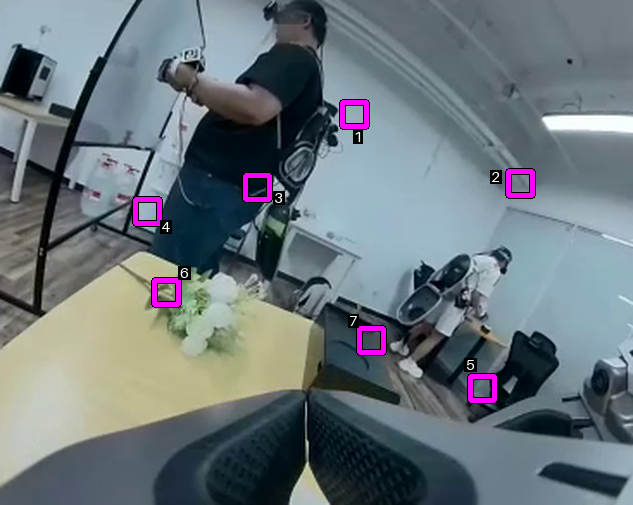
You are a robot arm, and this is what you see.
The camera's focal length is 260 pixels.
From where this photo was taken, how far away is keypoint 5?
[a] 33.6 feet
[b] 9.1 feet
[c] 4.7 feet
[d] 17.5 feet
b
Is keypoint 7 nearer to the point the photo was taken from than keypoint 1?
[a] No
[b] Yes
b
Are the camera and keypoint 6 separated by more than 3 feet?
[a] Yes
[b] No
b
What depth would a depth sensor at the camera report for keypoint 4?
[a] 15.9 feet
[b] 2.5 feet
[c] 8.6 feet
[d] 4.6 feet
c
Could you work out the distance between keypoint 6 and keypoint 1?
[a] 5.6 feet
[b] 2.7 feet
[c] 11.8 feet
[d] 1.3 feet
c
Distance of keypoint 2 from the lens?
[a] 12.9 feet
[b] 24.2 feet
a
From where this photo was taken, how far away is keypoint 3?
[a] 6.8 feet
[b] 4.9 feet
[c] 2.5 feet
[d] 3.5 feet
d
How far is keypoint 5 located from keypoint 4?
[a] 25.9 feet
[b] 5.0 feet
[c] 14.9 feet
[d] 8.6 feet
c
